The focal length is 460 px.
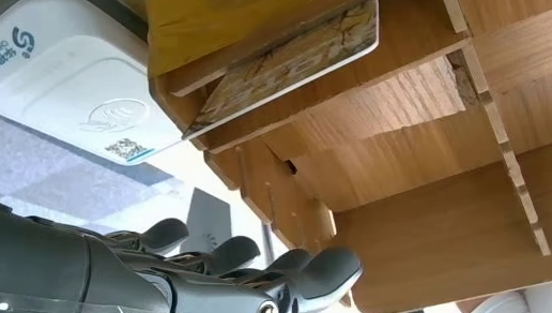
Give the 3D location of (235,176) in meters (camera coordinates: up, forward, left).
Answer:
(-0.008, 0.196, 0.018)

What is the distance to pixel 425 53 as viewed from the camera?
0.149 metres

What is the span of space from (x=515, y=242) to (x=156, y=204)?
2.175 metres

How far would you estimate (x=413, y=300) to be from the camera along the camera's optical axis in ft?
0.797

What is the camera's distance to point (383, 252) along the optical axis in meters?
0.258

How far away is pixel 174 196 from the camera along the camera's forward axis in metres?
2.241

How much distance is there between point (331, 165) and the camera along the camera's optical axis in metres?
0.248

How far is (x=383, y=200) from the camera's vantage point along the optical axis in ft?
0.879

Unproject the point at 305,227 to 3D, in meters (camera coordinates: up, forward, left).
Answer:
(-0.037, 0.242, -0.015)

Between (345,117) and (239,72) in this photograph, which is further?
(345,117)

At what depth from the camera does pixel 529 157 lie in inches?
9.45

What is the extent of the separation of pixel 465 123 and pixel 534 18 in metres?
0.063

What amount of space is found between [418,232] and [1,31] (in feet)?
0.727

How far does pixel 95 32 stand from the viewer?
184 millimetres

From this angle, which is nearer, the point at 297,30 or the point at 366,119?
the point at 297,30

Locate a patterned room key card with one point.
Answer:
(285, 63)

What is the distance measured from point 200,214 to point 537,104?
4.194 feet
